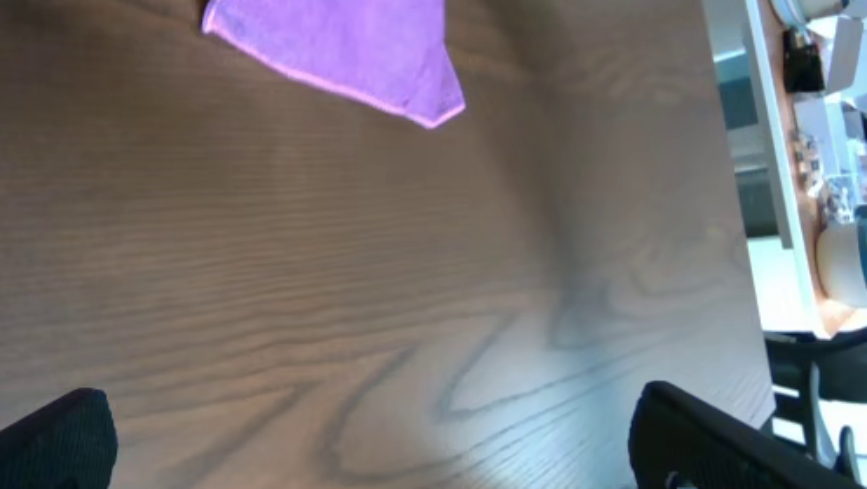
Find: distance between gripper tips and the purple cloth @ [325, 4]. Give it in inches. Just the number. 11.6
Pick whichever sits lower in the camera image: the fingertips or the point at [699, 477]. the point at [699, 477]
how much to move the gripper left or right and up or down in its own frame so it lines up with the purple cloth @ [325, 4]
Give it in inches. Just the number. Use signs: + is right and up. -0.9, 1.4
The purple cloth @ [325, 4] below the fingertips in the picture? no
